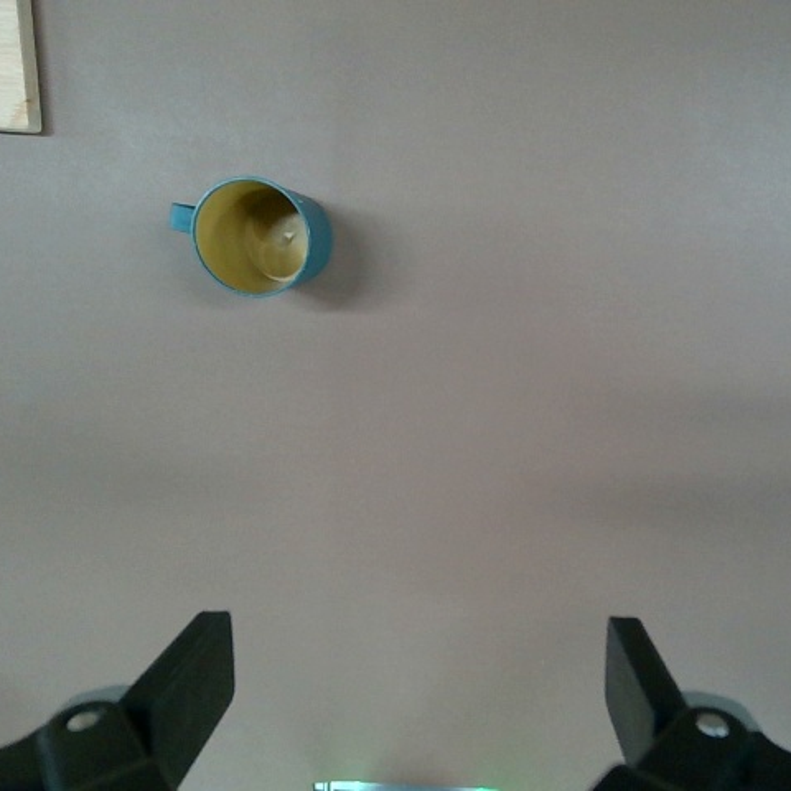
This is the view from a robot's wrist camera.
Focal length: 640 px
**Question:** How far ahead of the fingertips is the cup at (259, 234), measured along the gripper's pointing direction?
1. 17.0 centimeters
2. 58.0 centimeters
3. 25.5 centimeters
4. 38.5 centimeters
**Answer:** 4.

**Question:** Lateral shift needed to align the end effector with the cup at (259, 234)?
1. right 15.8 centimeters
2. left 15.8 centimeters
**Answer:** 2.

